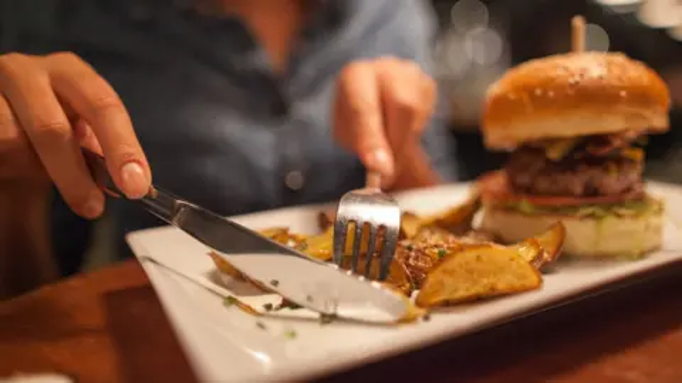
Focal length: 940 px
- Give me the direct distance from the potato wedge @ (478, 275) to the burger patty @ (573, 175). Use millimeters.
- 151 mm
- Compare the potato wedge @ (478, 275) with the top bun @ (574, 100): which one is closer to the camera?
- The potato wedge
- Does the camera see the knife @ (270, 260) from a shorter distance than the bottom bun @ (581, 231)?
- Yes
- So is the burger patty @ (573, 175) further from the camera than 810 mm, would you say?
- No
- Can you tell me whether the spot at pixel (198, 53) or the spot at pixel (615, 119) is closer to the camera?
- The spot at pixel (615, 119)
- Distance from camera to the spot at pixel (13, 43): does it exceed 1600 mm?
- No
